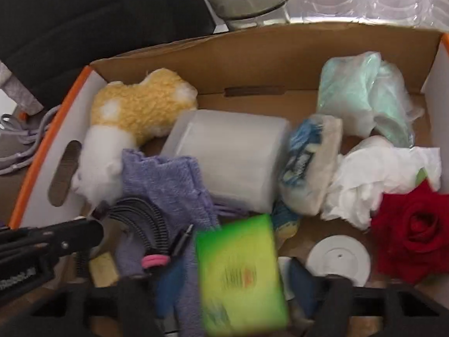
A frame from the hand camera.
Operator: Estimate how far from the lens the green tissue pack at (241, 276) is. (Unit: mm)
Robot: Its depth is about 131 mm.
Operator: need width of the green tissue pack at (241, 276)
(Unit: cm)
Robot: Maybe 3.9 cm.
